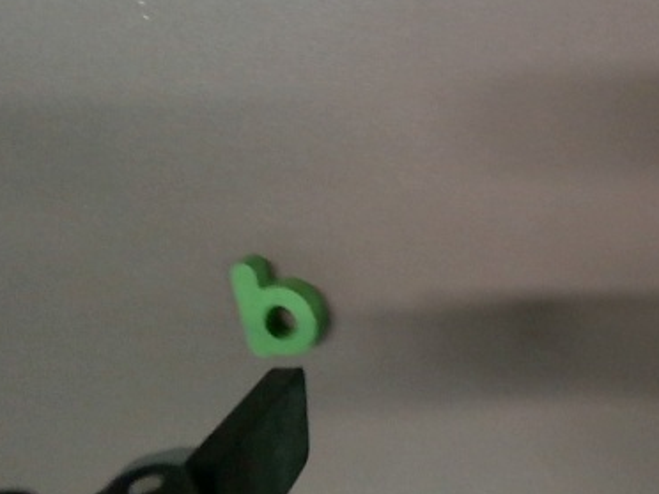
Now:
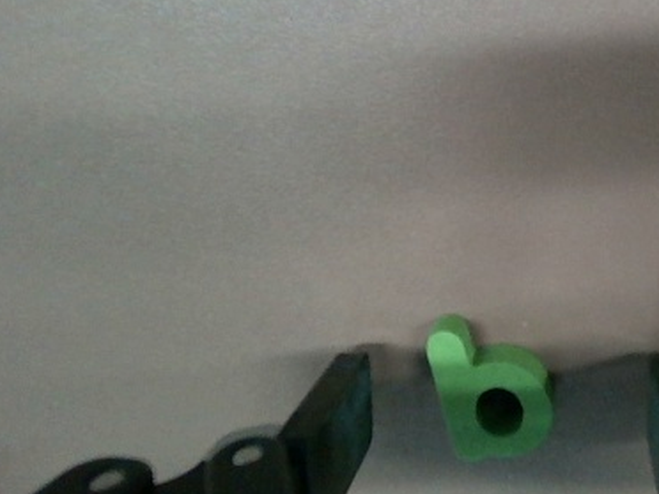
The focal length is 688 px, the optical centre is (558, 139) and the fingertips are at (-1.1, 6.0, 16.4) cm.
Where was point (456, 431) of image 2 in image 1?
[251, 335]
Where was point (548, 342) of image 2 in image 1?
[327, 278]
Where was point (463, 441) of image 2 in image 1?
[256, 342]
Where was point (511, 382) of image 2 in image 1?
[288, 302]
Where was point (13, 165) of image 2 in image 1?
out of view
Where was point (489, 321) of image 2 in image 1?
[283, 261]
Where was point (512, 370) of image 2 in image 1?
[289, 294]
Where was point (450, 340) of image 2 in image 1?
[247, 271]
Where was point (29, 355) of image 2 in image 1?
out of view
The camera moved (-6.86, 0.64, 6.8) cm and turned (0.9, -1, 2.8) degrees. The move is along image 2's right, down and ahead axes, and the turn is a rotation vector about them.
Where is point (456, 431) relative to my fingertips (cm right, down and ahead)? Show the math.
Same point in image 1: (251, 335)
Lens distortion: small
Without the rotation = (251, 335) rotated by (-0.9, 1, -2.8) degrees = (274, 360)
Parallax in x = 274 - 456 = -182 px
Pixels from centre = 274 - 558 = -284 px
Depth = (focal length · move right - pixels from centre · move ahead) / parallax = (688 · (-6.86) - (-284) · 6.8) / (-182) = (-4719.68 - (-1931.2)) / (-182) = -2788.48 / (-182) = 15.3 cm
Right of the camera = (x - centre x) · depth / focal length = (456 - 558) · 15.3 / 688 = -2.3 cm
Down from the camera = (y - centre y) · depth / focal length = (431 - 139) · 15.3 / 688 = 6.5 cm
From the fingertips = (right, down, depth) - fingertips = (-2.3, 6.5, 15.3) - (-1.1, 6.0, 16.4) = (-1.2, 0.5, -1.1) cm
Would the fingertips close on that exact spot? yes
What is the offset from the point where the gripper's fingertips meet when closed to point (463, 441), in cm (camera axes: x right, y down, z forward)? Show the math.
Same point in image 1: (256, 342)
Lens distortion: small
Without the rotation = (256, 342) rotated by (-0.9, 1, -2.8) degrees = (279, 366)
Parallax in x = 279 - 463 = -184 px
Pixels from centre = 279 - 558 = -279 px
Depth = (focal length · move right - pixels from centre · move ahead) / parallax = (688 · (-6.86) - (-279) · 6.8) / (-184) = (-4719.68 - (-1897.2)) / (-184) = -2822.48 / (-184) = 15.3 cm
Right of the camera = (x - centre x) · depth / focal length = (463 - 558) · 15.3 / 688 = -2.1 cm
Down from the camera = (y - centre y) · depth / focal length = (441 - 139) · 15.3 / 688 = 6.7 cm
From the fingertips = (right, down, depth) - fingertips = (-2.1, 6.7, 15.3) - (-1.1, 6.0, 16.4) = (-1.0, 0.7, -1.1) cm
Would the fingertips close on that exact spot? yes
